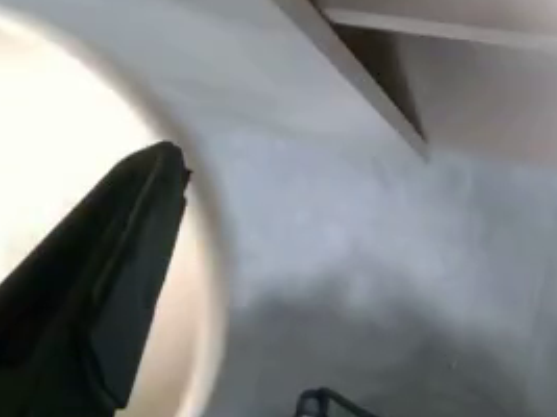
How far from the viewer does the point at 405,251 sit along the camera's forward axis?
72.7 cm

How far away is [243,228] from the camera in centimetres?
81.2

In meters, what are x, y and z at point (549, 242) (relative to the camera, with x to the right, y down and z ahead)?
(0.275, 0.036, 0.661)

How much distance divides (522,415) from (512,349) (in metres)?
0.066

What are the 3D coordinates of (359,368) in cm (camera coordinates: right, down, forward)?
(8.9, 17.1, 73.5)

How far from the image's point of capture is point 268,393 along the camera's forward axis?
77.6cm

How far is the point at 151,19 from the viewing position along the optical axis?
40.6cm

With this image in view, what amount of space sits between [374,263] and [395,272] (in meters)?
0.025

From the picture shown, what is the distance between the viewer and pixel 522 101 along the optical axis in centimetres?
54.8

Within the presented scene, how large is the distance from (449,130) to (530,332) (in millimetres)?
233

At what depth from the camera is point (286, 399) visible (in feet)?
2.517

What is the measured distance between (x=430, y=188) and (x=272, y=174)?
0.189m

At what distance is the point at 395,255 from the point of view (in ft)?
2.399

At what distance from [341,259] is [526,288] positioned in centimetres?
20.4

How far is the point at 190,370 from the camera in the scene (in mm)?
186

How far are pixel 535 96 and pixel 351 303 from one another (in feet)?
1.030

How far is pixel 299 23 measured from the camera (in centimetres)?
35.1

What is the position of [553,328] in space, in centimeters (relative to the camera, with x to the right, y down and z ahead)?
(27.6, 12.2, 65.5)
